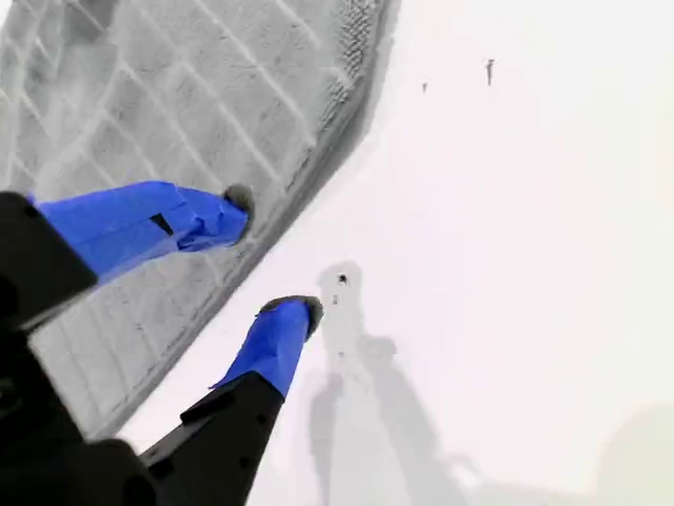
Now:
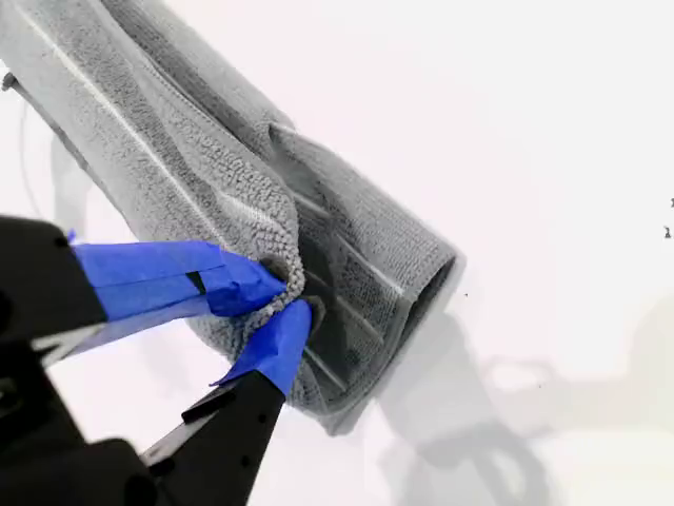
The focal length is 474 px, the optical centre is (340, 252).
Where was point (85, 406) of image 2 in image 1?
out of view
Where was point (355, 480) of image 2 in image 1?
out of view
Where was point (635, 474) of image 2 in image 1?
out of view
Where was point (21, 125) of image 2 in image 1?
out of view
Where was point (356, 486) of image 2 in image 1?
out of view
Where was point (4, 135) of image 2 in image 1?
out of view
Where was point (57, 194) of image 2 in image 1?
out of view
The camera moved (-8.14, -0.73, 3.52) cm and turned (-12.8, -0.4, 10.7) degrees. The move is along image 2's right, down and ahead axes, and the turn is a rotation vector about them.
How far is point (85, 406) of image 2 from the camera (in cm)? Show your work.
Match in image 1: out of view, so can't triangulate
Estimated depth ~ 31.0 cm
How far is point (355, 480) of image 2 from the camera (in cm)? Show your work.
Match in image 1: out of view, so can't triangulate
Estimated depth ~ 21.2 cm
